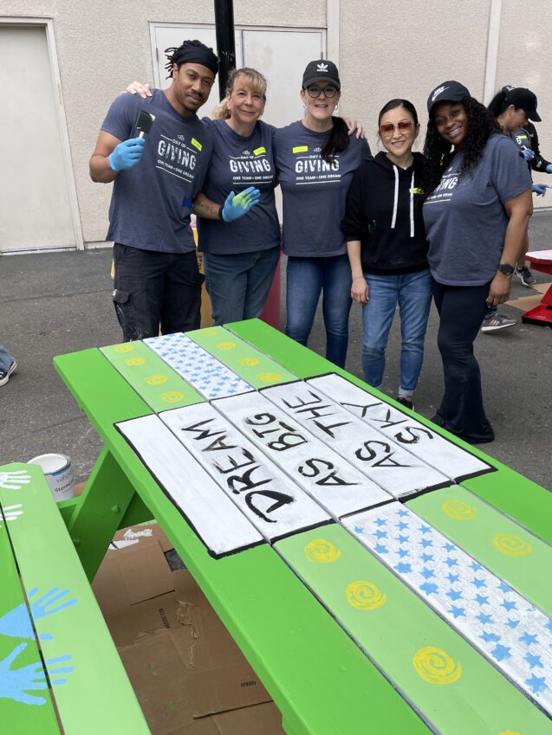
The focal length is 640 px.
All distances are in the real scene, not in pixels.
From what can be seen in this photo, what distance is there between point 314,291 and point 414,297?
0.51 meters

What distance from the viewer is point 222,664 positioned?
73.4 inches

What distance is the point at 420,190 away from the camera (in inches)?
115

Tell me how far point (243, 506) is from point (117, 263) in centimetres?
190

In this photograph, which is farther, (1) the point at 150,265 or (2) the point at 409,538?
(1) the point at 150,265

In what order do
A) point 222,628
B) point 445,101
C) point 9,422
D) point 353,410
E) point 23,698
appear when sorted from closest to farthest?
point 23,698
point 353,410
point 222,628
point 445,101
point 9,422

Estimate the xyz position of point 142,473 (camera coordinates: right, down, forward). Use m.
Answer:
(-0.29, 0.23, 1.40)

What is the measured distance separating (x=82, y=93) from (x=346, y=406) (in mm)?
6406

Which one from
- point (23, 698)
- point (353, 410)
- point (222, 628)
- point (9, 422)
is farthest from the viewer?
point (9, 422)

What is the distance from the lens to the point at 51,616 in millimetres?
1301

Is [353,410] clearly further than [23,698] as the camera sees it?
Yes

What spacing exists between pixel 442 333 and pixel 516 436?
73 centimetres

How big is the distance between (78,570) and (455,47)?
8449 mm

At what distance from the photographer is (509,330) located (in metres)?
4.77

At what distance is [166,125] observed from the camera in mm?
2772

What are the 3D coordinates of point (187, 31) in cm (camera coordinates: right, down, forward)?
(-94, -359, 699)

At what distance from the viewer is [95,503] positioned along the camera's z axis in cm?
198

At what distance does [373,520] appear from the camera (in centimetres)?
122

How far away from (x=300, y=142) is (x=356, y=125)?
33 cm

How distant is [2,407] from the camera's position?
144 inches

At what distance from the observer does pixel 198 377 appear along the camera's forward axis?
1.92 meters

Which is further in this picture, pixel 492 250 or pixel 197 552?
pixel 492 250

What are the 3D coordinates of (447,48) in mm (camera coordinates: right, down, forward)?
(2145, -3992, 8047)
